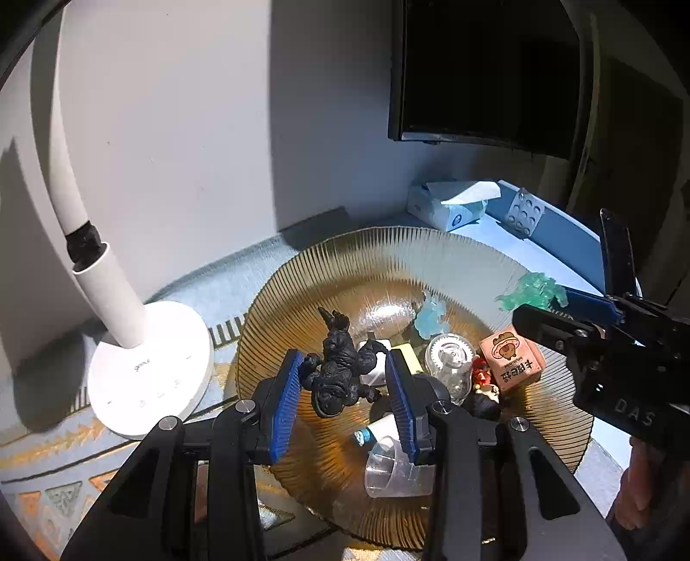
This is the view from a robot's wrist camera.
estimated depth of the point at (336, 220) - 14.2 inches.
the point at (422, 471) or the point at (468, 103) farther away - The point at (468, 103).
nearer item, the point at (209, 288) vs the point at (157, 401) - The point at (157, 401).
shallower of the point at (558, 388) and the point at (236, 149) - The point at (558, 388).
